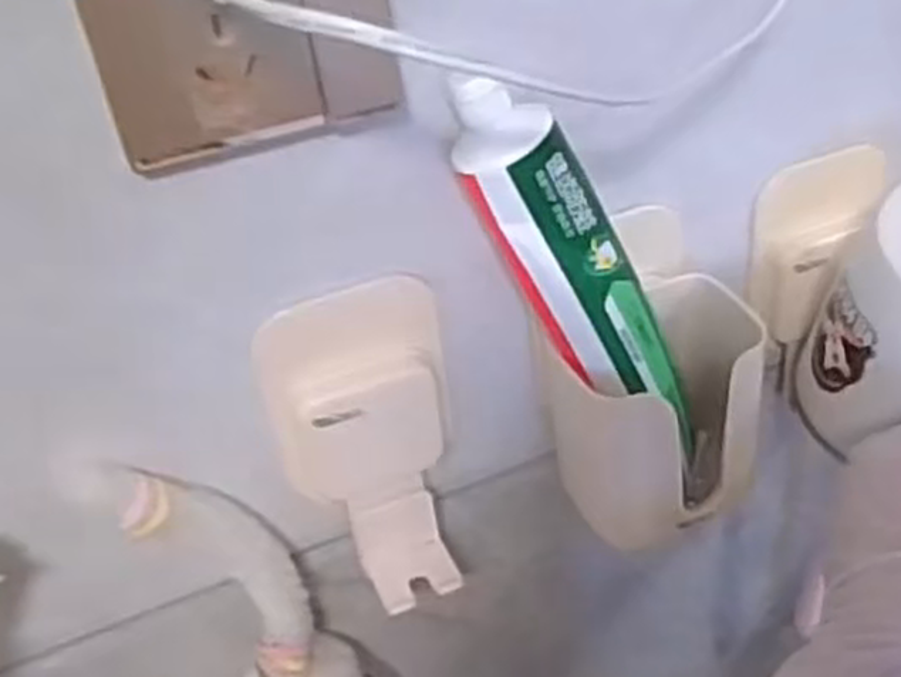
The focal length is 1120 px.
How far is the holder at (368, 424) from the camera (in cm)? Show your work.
Opposite edges: (333, 292), (414, 607)
Physical size ≈ 12.2 cm
Size in the image = √((414 − 333)² + (607 − 292)²) = 325 px
Depth = focal length × physical size ÷ size in the image = 1120 × 12.2 ÷ 325 = 42.0 cm
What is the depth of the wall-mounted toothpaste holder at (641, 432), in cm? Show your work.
Opposite edges: (651, 283), (651, 548)
Physical size ≈ 10.6 cm
Size in the image = 548 − 283 = 265 px
Depth = focal length × physical size ÷ size in the image = 1120 × 10.6 ÷ 265 = 44.8 cm
